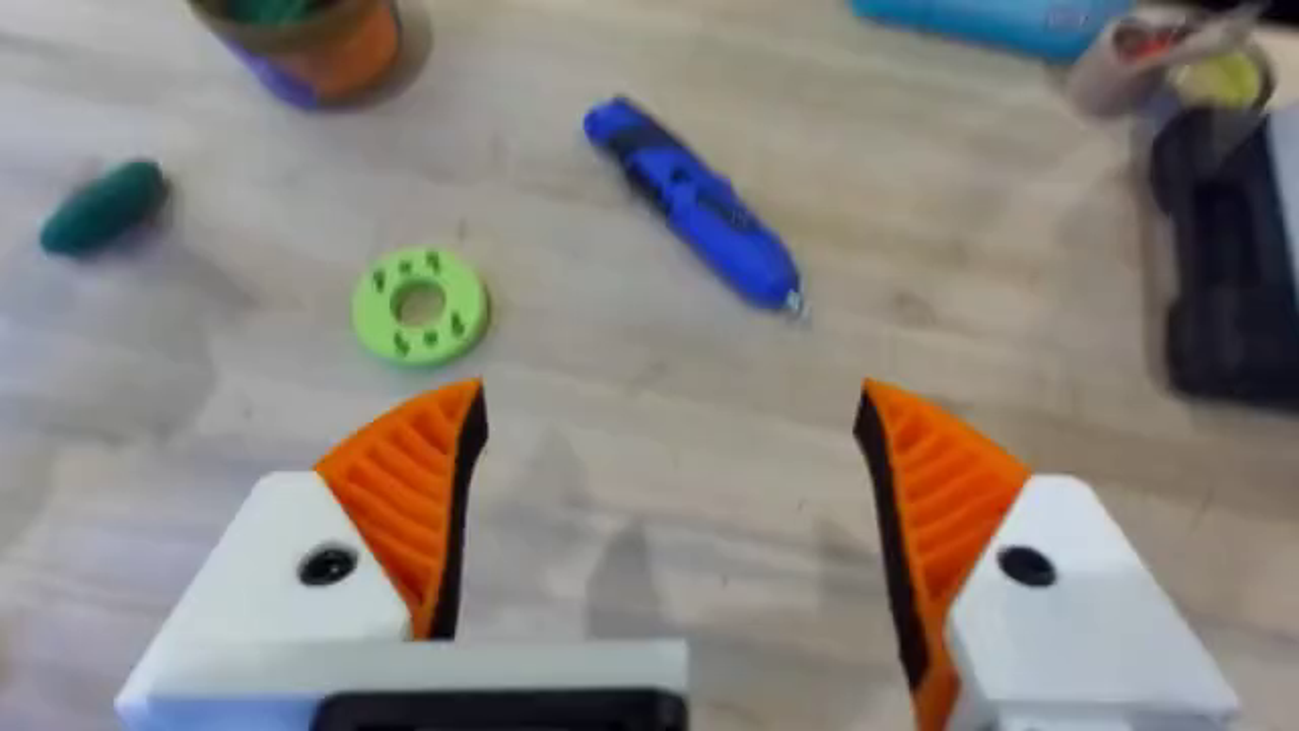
* **the screwdriver at (691, 204) depth from viewpoint:** 53 centimetres
* **measured distance the disc at (423, 305) to the bucket at (307, 41):** 19 centimetres
* **the bucket at (307, 41) depth (from camera):** 50 centimetres
* **the screwdriver at (691, 204) longest visible dimension:** 21 centimetres
* **the disc at (423, 305) depth estimate:** 53 centimetres
